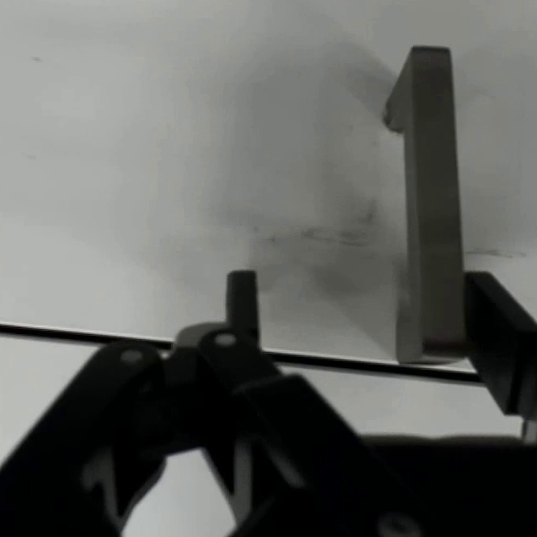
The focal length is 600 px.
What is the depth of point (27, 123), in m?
0.197
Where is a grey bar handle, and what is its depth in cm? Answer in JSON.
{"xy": [435, 195], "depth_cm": 16.1}
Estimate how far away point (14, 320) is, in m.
0.184
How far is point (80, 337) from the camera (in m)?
0.186
